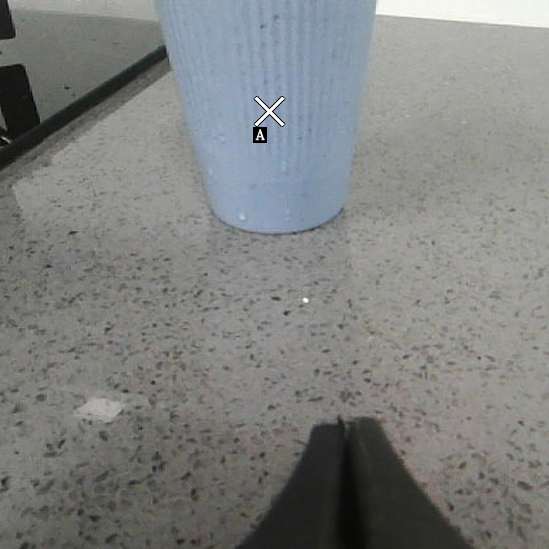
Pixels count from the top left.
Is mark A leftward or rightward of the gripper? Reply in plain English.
Left, that's it.

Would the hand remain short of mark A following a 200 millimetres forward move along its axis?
nope

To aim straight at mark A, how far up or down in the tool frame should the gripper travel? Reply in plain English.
It's 55 millimetres up.

